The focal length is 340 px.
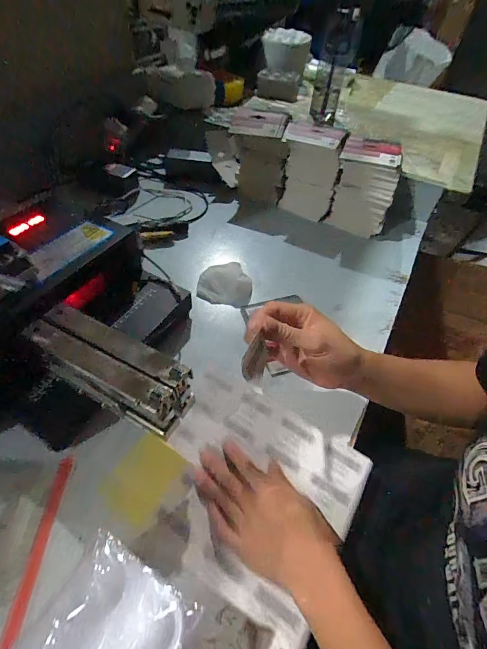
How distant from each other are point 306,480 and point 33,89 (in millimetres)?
746

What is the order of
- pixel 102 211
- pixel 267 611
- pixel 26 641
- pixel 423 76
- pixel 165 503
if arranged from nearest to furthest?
pixel 26 641 < pixel 267 611 < pixel 165 503 < pixel 102 211 < pixel 423 76

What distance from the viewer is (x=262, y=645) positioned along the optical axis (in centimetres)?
28.9

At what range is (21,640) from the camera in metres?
0.21

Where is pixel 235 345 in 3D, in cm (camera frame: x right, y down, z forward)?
(-1.2, 3.1, 49.1)

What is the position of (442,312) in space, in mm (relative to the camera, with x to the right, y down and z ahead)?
(546, -33, 930)

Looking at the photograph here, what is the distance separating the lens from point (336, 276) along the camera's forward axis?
2.009 ft

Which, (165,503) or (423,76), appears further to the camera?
(423,76)

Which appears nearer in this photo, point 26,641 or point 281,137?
point 26,641

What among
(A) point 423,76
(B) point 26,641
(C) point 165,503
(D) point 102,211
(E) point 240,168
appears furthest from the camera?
(A) point 423,76

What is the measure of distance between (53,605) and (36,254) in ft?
1.11

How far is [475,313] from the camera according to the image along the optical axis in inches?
35.60

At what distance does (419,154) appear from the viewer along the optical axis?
2.584ft

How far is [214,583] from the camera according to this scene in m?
0.31

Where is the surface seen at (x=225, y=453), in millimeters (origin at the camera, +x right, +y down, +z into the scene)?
(-21, 147, 386)

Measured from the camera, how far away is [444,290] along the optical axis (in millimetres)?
905

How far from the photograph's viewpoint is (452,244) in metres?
1.32

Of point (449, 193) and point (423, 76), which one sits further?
point (423, 76)

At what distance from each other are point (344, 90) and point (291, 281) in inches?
33.88

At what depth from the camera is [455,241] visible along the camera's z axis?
1.31 metres

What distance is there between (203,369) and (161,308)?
106mm

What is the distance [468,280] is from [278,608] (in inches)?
34.73

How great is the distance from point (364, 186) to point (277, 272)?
0.761 feet
